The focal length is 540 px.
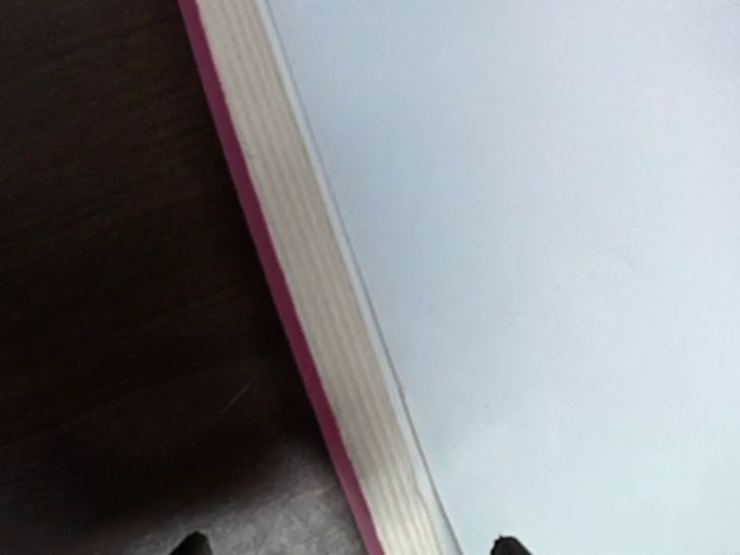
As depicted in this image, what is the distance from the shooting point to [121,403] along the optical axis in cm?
11.6

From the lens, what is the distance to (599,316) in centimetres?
16.9

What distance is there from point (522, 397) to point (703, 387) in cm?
9.8

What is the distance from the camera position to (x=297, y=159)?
0.118m

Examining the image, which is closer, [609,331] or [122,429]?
[122,429]

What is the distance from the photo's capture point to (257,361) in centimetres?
12.9

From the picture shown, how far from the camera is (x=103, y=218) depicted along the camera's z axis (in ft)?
0.381

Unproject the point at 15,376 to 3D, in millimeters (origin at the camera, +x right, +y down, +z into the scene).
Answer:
(-83, 23, 106)

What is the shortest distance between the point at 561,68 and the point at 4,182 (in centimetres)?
17.2

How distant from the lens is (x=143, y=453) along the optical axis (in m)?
0.117

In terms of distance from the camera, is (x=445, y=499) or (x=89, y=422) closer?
(x=89, y=422)

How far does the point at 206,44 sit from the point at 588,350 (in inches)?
5.67

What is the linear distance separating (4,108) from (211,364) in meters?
0.083

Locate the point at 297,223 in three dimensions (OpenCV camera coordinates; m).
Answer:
(-0.016, -0.012, 0.117)

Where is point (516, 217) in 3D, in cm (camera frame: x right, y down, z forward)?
(4.4, -1.8, 15.8)

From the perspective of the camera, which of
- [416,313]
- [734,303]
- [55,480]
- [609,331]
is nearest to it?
[55,480]

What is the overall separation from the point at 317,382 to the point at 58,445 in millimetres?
65

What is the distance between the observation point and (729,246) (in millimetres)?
202

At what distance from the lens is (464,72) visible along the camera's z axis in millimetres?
153

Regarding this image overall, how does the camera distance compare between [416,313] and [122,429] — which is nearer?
[122,429]

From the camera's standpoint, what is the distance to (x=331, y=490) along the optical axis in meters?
0.134

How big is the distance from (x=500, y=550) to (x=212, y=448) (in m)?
0.073

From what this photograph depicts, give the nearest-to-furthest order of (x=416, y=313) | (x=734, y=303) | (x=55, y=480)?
(x=55, y=480), (x=416, y=313), (x=734, y=303)
